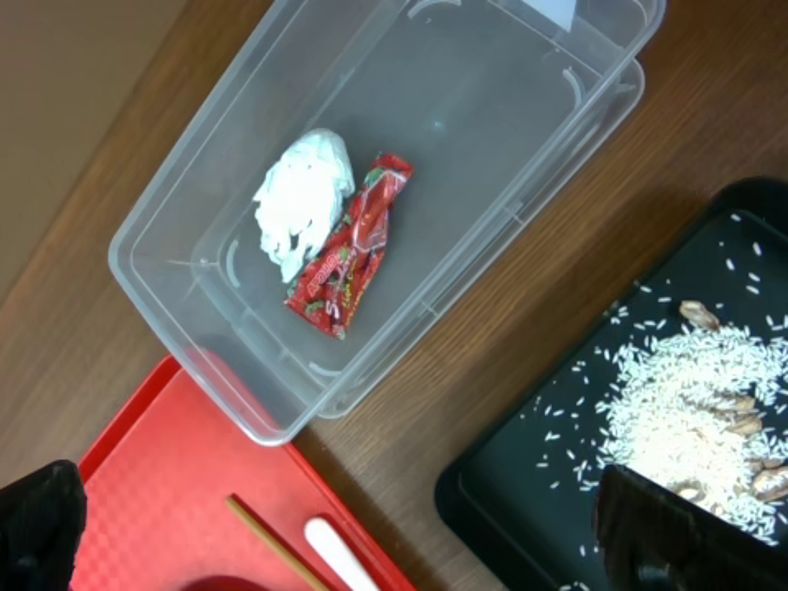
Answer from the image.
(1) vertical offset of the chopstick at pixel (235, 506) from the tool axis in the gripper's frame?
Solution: For the arm to point straight at the chopstick at pixel (235, 506), its up/down shift in the gripper's frame is 26.4 cm down.
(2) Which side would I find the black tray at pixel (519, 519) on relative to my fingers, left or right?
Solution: right
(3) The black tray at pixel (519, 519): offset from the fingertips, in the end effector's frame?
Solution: Shift 12.0 cm to the right, 21.3 cm down and 18.9 cm forward.
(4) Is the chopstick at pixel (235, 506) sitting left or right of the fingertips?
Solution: Looks like left.
